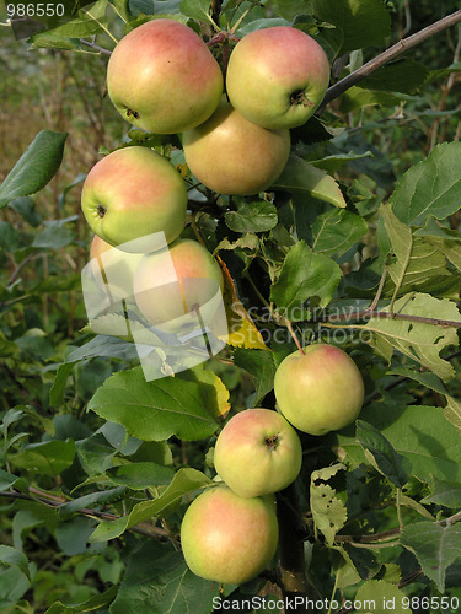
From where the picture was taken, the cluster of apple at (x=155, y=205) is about fifty-eight centimetres away.
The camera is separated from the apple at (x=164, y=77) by fifty-six centimetres.
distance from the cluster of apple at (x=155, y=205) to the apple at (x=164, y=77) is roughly eight centimetres
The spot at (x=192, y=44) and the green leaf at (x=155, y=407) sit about twenty-four centimetres from each other.
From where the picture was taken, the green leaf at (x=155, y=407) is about sixty-four centimetres away.
